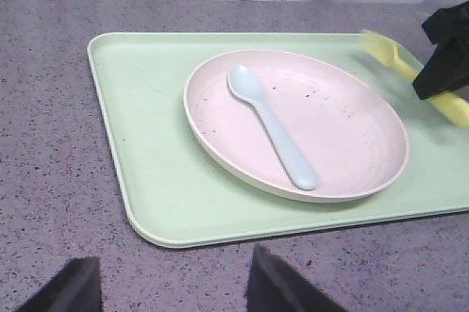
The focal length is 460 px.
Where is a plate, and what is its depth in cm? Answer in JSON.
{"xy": [348, 132], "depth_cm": 43.7}
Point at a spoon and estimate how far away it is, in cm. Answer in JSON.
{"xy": [245, 86], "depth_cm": 45.0}
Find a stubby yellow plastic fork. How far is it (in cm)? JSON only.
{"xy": [460, 111], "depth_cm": 42.9}
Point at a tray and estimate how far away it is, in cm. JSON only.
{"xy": [183, 203], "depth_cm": 35.2}
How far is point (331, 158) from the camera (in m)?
0.408
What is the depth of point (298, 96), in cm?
46.8
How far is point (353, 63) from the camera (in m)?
0.538
